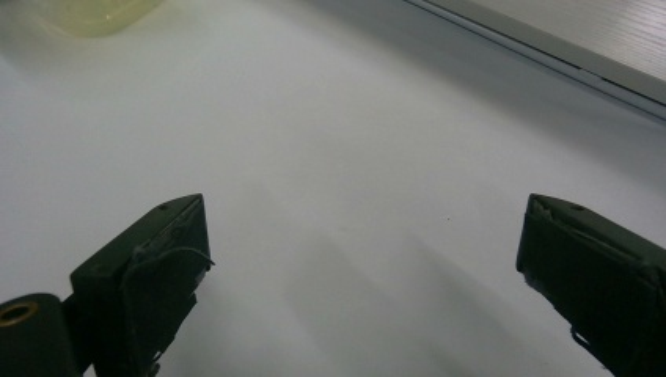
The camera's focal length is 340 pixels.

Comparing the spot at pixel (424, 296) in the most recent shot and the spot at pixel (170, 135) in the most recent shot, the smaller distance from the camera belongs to the spot at pixel (424, 296) in the most recent shot.
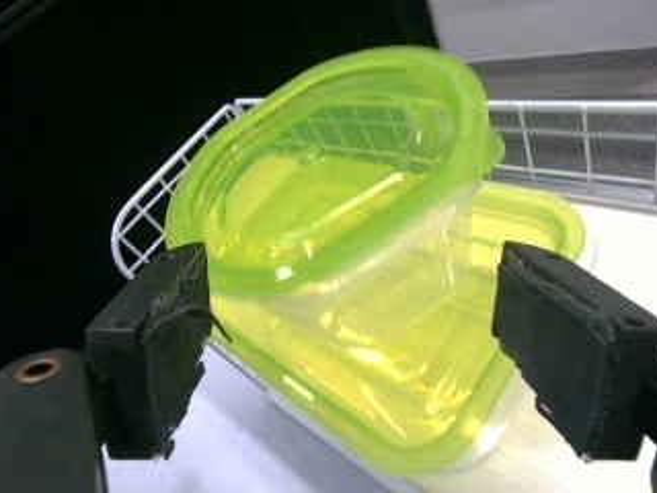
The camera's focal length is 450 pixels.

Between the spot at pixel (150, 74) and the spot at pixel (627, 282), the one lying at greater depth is the spot at pixel (150, 74).
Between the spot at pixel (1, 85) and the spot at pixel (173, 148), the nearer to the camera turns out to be the spot at pixel (1, 85).
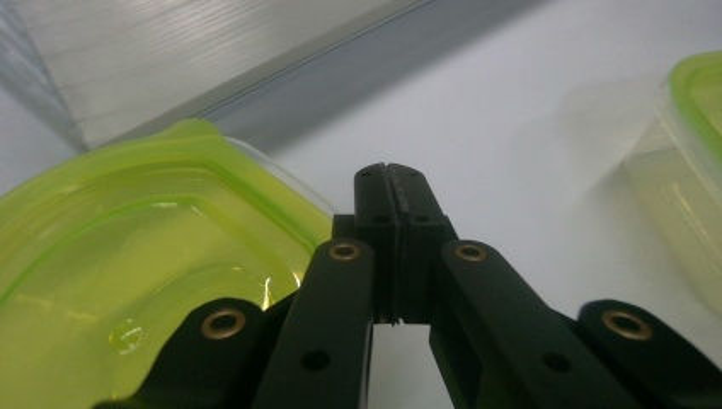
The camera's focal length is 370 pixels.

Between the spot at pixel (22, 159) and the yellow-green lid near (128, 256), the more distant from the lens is the spot at pixel (22, 159).
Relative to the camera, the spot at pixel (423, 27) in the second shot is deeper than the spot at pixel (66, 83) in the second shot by 0.762 m.
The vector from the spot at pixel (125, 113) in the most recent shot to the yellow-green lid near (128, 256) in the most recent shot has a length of 0.068 m.
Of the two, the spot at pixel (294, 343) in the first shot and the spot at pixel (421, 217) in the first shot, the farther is the spot at pixel (421, 217) in the first shot.
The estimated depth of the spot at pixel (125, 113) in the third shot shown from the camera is 0.165 m.
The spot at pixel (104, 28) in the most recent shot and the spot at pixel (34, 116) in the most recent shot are 0.057 m apart.
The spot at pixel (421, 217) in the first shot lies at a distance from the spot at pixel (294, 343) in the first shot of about 0.066 m.
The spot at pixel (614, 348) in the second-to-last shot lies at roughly 0.067 m from the camera.
